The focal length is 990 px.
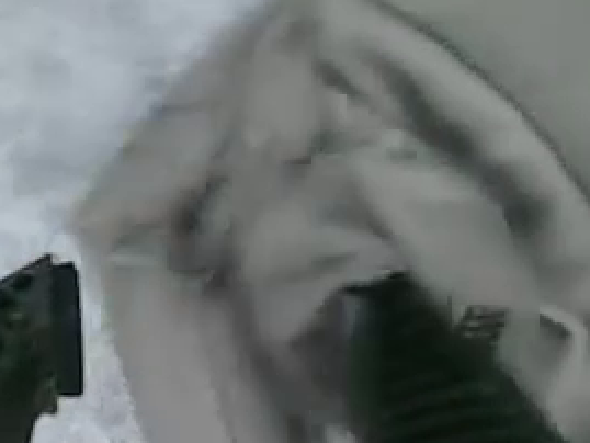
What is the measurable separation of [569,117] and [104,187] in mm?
66

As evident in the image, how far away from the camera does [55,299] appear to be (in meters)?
0.12

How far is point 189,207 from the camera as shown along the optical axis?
0.14 m

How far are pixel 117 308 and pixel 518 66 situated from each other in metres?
0.07

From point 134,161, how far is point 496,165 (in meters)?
0.05

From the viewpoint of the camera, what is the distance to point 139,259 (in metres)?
0.15

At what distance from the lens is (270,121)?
132 mm

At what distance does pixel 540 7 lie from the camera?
4.80 inches

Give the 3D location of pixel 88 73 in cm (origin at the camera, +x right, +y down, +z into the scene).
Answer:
(-2.9, -2.1, 13.8)

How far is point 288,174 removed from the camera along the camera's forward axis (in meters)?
0.14

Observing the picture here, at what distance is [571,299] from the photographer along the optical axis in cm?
14.1

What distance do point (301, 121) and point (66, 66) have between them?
0.113 feet

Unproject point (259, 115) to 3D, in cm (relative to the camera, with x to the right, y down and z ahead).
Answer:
(-0.5, -1.4, 13.2)

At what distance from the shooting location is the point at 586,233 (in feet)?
0.45

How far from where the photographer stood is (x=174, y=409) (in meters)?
0.16

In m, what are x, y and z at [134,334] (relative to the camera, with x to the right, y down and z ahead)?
(-0.025, 0.018, 0.156)
